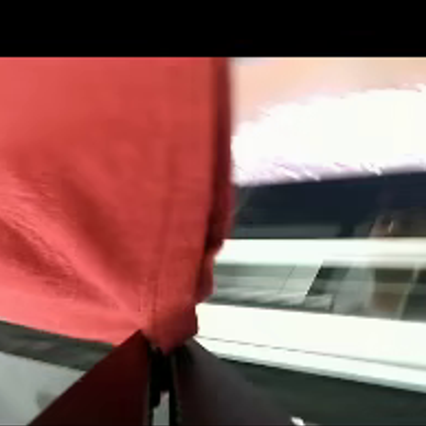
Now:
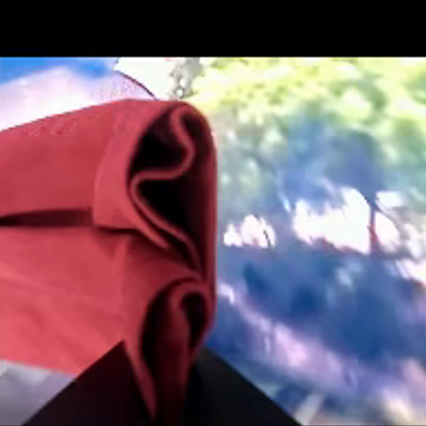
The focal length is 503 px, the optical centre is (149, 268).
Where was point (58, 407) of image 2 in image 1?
on the gripper
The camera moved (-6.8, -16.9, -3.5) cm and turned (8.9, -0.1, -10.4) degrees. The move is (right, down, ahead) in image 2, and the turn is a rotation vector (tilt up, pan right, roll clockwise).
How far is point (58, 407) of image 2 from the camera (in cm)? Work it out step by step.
Same point in image 1: it moves with the camera, so can't triangulate
Depth by eye ≈ 14.4 cm
